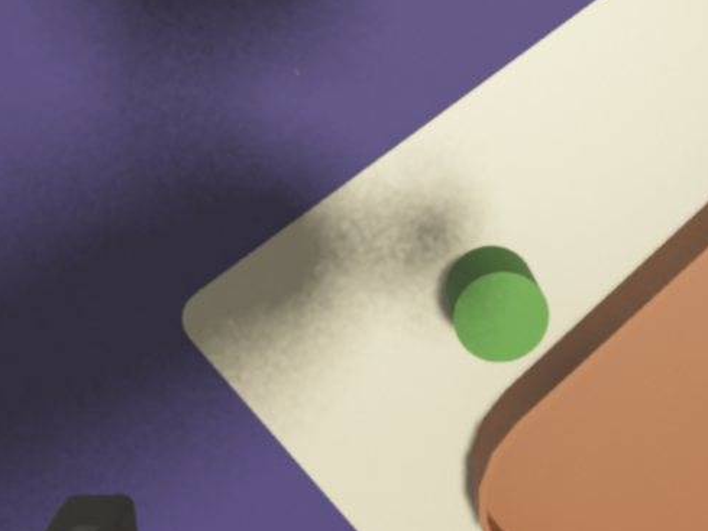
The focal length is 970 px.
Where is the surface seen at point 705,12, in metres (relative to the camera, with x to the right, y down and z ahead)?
(0.109, -0.078, 0.293)

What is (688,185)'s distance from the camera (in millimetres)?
309

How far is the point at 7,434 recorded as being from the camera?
0.340 meters

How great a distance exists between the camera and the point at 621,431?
0.333 m

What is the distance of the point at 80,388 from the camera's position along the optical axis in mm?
334

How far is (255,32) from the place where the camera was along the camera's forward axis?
0.975 feet

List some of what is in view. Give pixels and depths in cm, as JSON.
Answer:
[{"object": "cylinder", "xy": [495, 304], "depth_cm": 29.2}]

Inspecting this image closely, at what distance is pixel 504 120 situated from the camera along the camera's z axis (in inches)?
11.95

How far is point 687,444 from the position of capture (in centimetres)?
33.4

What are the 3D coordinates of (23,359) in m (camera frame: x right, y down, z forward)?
(-0.111, 0.032, 0.331)

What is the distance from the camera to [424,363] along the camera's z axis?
0.329 m
